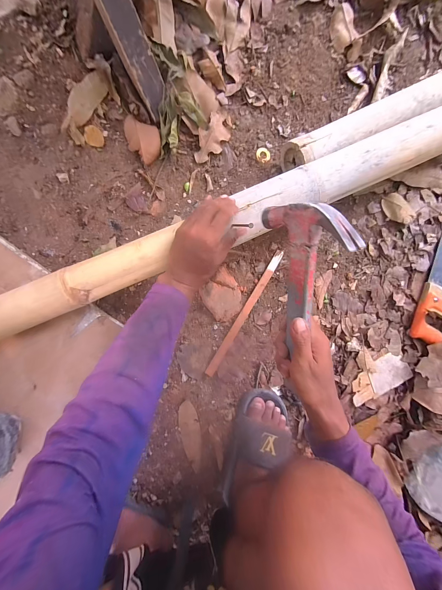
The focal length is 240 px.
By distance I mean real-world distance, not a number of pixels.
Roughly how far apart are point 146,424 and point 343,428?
0.26 m

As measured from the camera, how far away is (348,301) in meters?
0.54

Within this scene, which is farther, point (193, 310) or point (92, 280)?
point (193, 310)

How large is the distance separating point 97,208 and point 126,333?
309mm

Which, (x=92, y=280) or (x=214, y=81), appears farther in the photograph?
(x=214, y=81)

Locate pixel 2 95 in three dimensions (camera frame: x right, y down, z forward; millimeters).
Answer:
(-417, -380, 458)

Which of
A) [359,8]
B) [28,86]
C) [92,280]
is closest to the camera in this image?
[92,280]

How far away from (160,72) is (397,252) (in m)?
0.61

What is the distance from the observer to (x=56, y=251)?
49.1 cm

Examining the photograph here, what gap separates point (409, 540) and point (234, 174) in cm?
62.4

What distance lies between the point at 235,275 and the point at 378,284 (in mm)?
326

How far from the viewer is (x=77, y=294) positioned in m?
0.39

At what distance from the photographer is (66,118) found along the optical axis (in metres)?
0.48

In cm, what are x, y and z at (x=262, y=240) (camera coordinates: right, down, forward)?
(9.1, -11.9, 52.3)

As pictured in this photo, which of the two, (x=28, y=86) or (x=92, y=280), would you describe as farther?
(x=28, y=86)

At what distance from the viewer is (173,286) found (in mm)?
367

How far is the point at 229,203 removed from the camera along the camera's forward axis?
0.37 metres

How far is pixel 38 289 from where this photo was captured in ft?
1.25

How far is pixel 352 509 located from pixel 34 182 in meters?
0.69

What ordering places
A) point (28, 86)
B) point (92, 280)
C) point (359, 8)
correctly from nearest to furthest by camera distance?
point (92, 280), point (28, 86), point (359, 8)

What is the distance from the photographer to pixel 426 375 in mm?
513

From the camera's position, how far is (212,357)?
1.718 feet

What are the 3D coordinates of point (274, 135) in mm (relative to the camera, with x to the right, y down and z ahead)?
(115, -345, 521)
